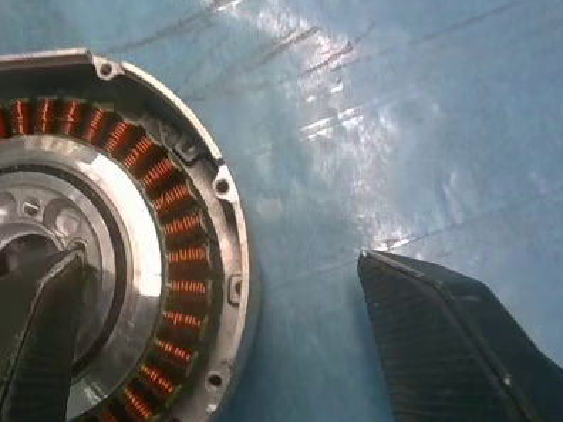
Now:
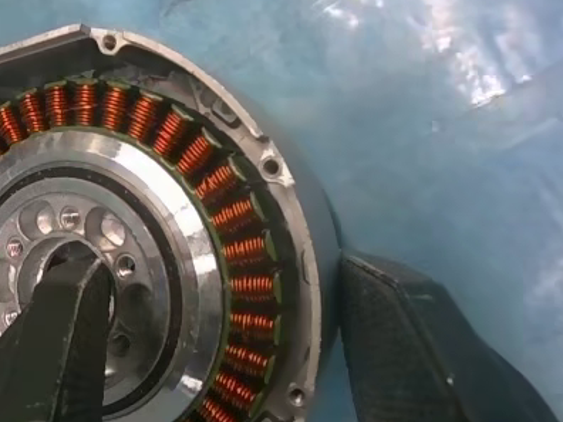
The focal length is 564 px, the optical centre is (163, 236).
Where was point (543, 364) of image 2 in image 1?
out of view
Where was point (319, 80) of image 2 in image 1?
[299, 189]
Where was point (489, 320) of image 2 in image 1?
hidden
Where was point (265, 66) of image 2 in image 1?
[255, 168]
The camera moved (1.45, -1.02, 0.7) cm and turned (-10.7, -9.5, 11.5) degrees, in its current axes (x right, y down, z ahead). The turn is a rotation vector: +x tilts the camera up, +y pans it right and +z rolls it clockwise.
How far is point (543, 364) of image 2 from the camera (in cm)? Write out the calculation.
Match in image 1: out of view, so can't triangulate
Depth by eye ~ 9.0 cm
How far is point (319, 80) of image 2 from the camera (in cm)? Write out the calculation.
Match in image 1: (299, 189)
Lens distortion: small
Corrected for the turn = (299, 189) rotated by (10.7, 9.5, -11.5) degrees = (386, 35)
Shift in x = 386 - 319 = 67 px
Pixels from centre = 386 - 163 = 223 px
Depth = (focal length * move right - pixels from centre * move ahead) / shift = (564 * 1.45 - 223 * 0.7) / 67 = (817.8 - 156.1) / 67 = 661.7 / 67 = 9.9 cm
